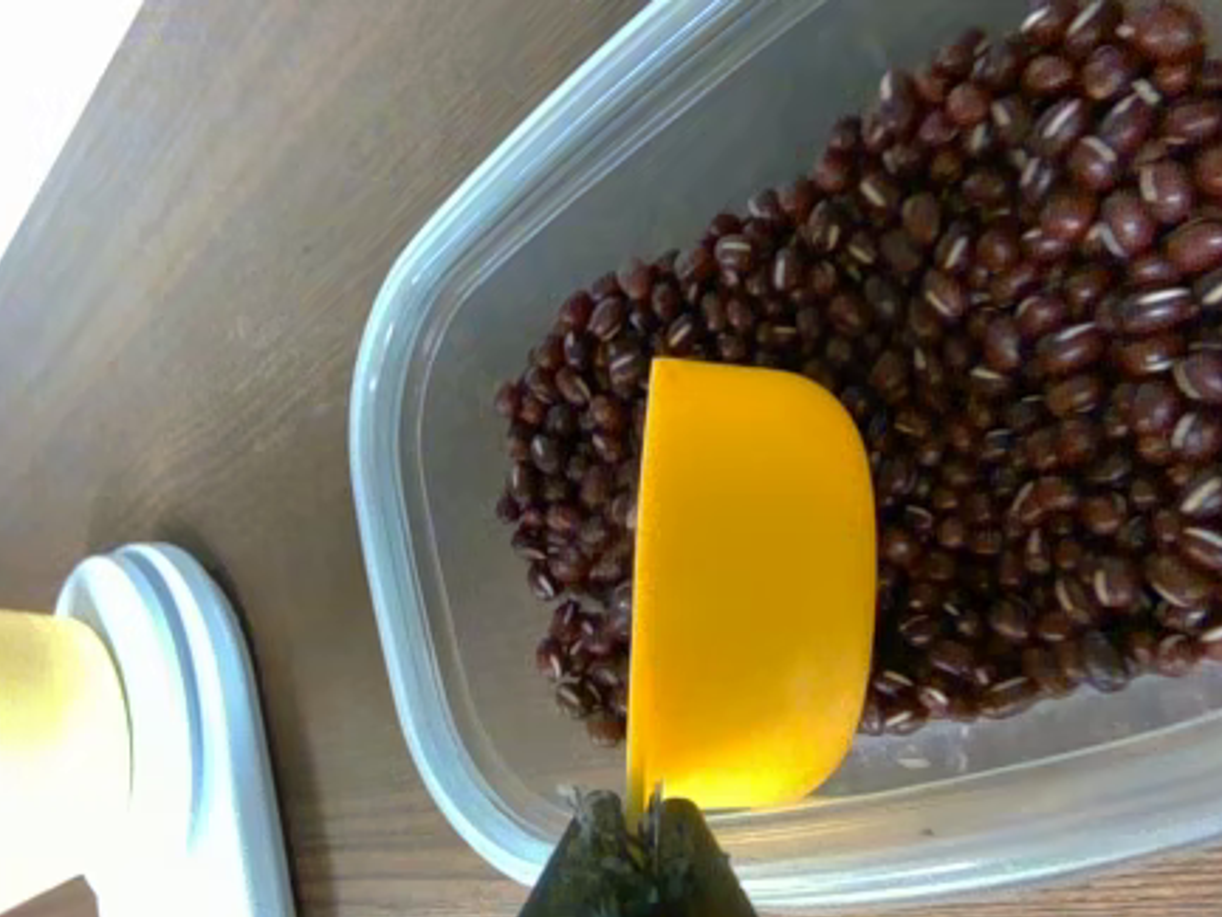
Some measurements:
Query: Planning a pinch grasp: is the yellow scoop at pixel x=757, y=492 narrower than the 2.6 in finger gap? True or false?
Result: True
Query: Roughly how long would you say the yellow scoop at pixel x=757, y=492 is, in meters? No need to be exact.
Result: It measures roughly 0.06 m.
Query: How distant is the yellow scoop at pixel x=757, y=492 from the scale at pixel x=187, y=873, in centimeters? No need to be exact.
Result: 33 cm
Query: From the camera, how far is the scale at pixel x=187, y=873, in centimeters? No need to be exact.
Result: I'd say 34 cm.
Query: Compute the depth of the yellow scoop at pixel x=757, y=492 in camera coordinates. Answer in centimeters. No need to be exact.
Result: I'd estimate 12 cm.
